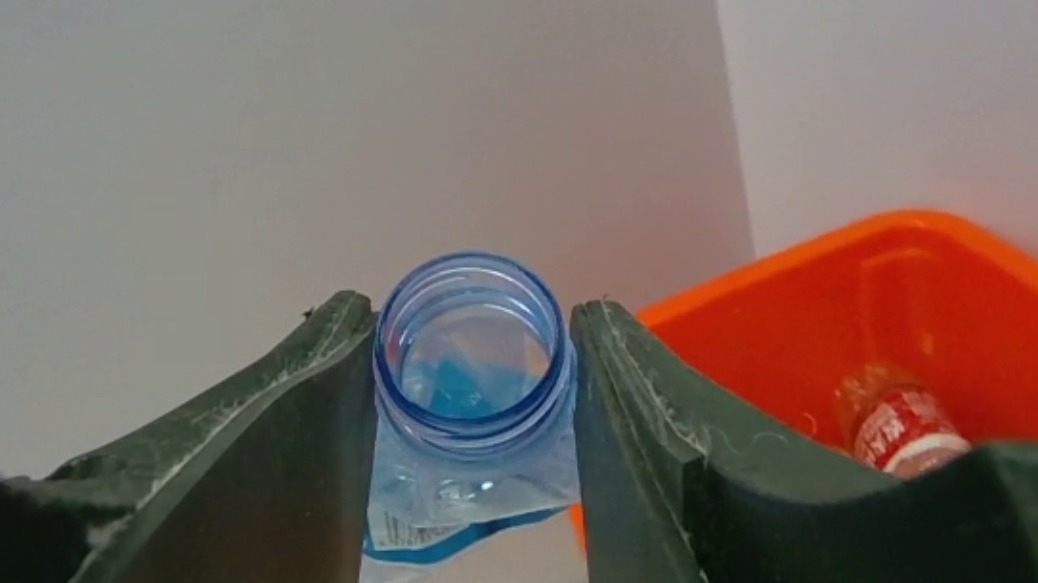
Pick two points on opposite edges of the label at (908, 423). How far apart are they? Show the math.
Physical size ~ 5.8 cm
Edges: (855, 439), (943, 414)
Apparent size = sqrt((943 - 855)**2 + (439 - 414)**2) = 91 px
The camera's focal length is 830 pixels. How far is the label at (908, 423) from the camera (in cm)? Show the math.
Depth = focal length * physical size / apparent size = 830 * 5.8 / 91 = 52.9 cm
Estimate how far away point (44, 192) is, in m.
0.45
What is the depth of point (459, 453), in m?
0.13
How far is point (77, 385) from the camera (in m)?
0.50
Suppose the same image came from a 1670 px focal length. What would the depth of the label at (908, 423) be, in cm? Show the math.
Depth = focal length * physical size / apparent size = 1670 * 5.8 / 91 = 106.4 cm
